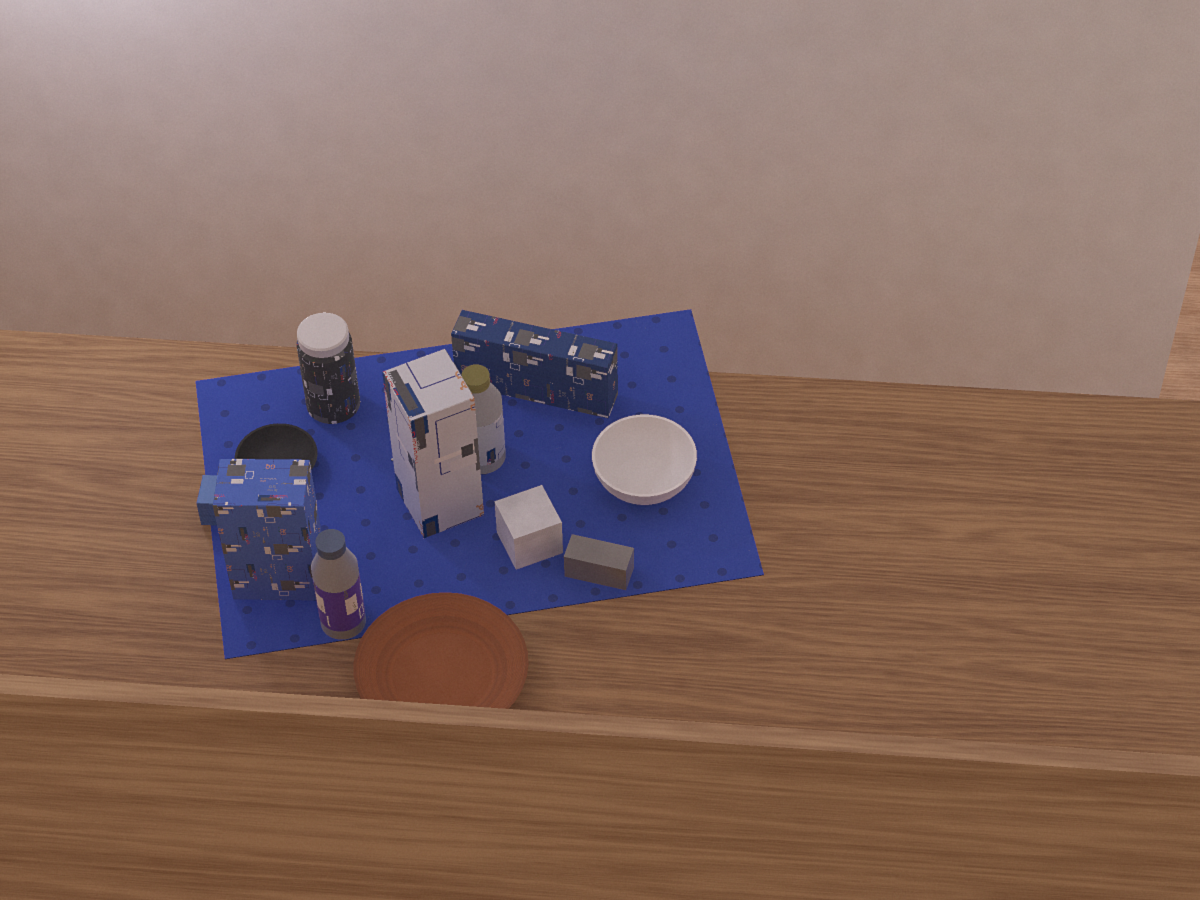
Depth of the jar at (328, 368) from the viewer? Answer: about 9.0 feet
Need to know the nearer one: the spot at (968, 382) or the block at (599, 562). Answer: the block at (599, 562)
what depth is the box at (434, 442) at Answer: about 8.6 feet
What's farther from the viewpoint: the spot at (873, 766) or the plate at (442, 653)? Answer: the plate at (442, 653)
